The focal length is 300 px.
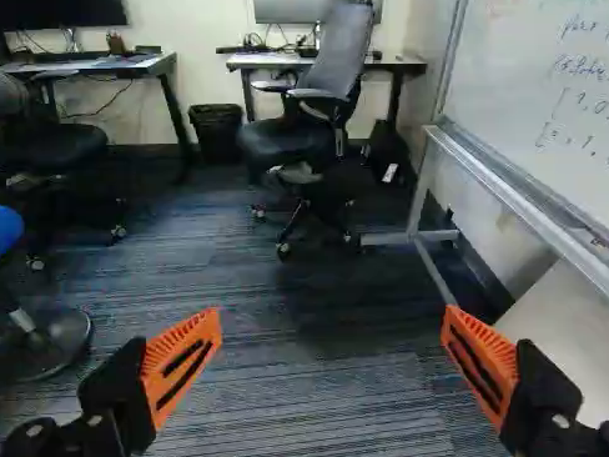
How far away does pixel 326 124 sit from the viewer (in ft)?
5.087

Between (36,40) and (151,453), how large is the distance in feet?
8.765

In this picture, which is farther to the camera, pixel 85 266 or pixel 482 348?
pixel 85 266

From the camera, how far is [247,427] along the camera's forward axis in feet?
3.014

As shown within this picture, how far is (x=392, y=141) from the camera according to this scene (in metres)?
2.189

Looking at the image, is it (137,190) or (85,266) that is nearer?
(85,266)

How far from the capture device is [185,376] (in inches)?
5.97

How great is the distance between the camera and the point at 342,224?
1.736m

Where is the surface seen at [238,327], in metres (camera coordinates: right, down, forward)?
(-0.268, 0.408, 1.221)

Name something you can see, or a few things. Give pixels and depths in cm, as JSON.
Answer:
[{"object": "bin", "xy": [216, 131], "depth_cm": 233.2}, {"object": "floor", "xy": [316, 435], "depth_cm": 88.9}]

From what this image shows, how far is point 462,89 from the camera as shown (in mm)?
1002

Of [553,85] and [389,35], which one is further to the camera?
[389,35]

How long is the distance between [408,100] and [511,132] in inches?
63.29

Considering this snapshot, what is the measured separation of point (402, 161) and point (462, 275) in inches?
40.90

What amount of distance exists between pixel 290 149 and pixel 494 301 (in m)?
1.128

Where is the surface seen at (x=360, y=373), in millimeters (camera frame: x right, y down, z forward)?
(200, 527, 1038)

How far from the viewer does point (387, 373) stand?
3.388 feet

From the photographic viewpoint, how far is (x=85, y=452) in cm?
9.4
